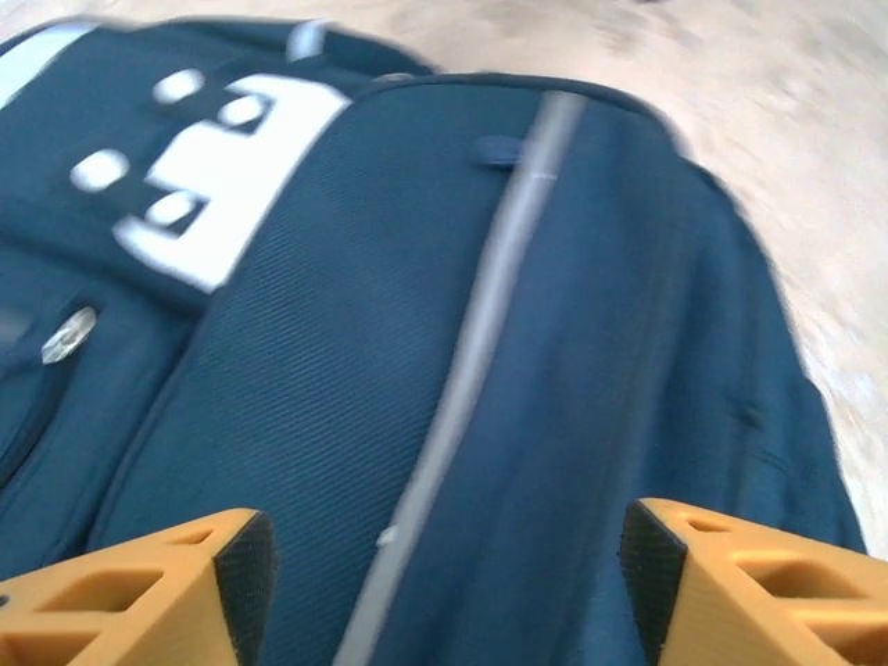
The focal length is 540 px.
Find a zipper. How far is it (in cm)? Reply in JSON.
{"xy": [50, 357], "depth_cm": 20.4}
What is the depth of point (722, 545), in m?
0.072
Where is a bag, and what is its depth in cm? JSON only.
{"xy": [430, 318], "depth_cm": 18.8}
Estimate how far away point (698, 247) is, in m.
0.181
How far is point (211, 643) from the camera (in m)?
0.072
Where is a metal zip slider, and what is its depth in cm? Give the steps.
Position in the image: (72, 333)
Endpoints: (43, 363), (95, 311)
Size in the image = sqrt((95 - 43)^2 + (363 - 311)^2) = 74 px
True size ≈ 2.6 cm
Distance from the camera = focal length * true size / size in the image = 540 * 2.6 / 74 = 19.0 cm
